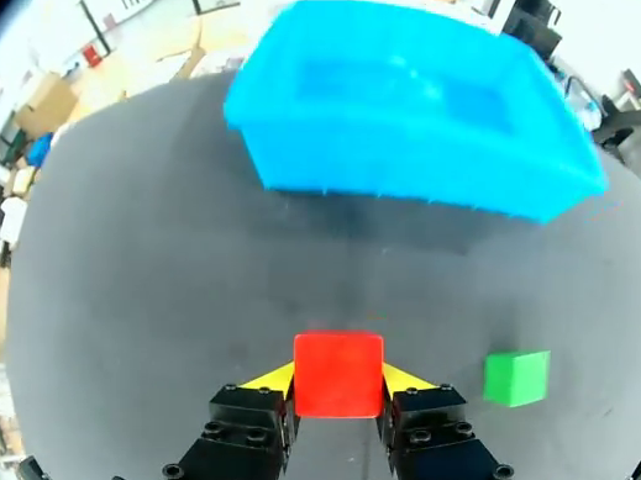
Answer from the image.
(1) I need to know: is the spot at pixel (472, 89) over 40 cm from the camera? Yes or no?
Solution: No
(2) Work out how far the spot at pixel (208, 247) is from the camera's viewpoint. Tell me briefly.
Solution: The depth is 15.4 cm.
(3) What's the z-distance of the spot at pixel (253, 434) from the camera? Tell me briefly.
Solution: Estimated at 5.9 cm.
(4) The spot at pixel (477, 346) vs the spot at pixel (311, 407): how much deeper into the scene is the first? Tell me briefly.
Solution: 4.6 cm behind.
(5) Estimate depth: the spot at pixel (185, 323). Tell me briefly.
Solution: The depth is 13.8 cm.
